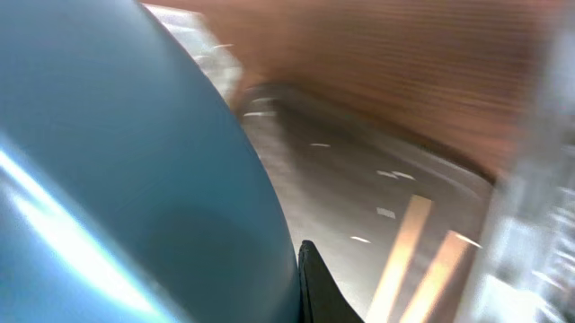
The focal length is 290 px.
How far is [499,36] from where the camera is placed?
26.8 cm

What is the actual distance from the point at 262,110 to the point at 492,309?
28.5 centimetres

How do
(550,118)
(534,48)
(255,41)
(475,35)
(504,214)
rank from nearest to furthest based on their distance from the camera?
(550,118), (504,214), (534,48), (475,35), (255,41)

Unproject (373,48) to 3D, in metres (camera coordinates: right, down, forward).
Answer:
(0.097, -0.122, 0.317)

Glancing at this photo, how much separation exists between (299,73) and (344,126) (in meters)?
0.091

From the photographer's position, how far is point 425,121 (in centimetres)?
28.2

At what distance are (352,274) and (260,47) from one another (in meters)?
0.294

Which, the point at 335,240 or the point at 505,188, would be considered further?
the point at 335,240

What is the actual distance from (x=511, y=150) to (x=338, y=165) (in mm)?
152

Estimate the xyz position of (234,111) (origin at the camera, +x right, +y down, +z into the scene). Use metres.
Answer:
(-0.064, -0.062, 0.376)

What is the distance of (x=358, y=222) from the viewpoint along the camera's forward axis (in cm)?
28.8

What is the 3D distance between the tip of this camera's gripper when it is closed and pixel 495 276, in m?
0.188

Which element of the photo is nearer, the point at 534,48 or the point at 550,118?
the point at 550,118

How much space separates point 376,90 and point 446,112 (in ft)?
0.232

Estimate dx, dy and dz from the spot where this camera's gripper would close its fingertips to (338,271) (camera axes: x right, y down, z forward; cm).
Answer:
(5.3, 7.5, 19.3)

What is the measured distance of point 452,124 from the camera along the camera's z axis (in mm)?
272

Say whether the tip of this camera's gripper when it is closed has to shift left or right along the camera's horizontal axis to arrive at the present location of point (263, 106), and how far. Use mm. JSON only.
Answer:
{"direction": "left", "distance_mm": 26}

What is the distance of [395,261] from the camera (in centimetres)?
26.8

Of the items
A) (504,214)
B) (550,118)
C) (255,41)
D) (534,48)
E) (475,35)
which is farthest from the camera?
(255,41)

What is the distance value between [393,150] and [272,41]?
0.208 metres

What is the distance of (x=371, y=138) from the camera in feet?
0.974

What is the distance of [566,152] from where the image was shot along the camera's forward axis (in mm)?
181

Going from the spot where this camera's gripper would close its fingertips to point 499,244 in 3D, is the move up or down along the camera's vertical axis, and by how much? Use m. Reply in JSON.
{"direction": "down", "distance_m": 0.027}

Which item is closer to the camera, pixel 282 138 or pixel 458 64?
pixel 458 64

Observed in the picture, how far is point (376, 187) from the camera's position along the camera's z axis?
28.6 cm

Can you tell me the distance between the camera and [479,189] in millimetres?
248

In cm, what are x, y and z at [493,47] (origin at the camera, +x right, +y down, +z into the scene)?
(19.5, -10.5, 26.9)
